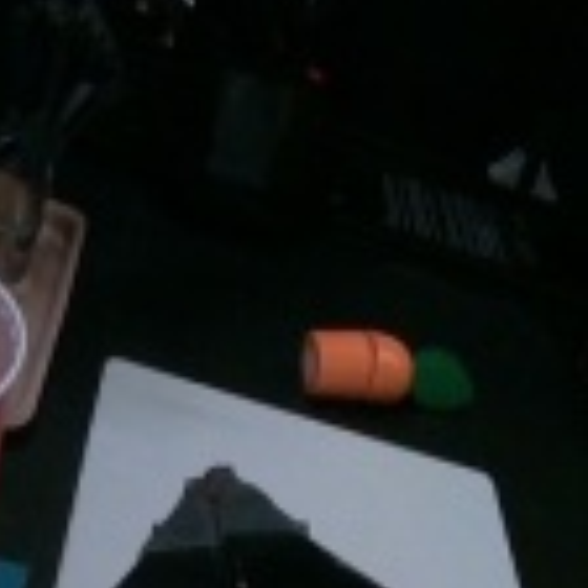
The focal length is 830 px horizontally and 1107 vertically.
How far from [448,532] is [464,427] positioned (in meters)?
0.10

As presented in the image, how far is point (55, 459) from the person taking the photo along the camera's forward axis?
1.511ft

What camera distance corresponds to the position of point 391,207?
837 mm

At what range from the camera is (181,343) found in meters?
0.57

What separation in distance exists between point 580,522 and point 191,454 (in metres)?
0.27

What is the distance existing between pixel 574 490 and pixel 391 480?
14.6 centimetres

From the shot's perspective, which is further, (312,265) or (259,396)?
(312,265)

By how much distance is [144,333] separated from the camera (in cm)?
56.4

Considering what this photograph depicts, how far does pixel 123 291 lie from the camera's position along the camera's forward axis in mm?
588

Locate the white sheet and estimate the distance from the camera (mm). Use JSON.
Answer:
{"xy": [391, 559], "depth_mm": 491}

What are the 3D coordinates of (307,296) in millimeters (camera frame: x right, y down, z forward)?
(9, 2, 656)

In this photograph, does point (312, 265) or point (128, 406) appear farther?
point (312, 265)

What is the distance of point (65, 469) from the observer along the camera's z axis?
45.8cm

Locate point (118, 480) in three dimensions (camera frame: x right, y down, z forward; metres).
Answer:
(-0.101, 0.080, 0.462)

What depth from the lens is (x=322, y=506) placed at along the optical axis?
50.2cm

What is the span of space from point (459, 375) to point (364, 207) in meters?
0.23

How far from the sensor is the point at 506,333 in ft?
2.34

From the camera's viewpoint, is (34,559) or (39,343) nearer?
(34,559)
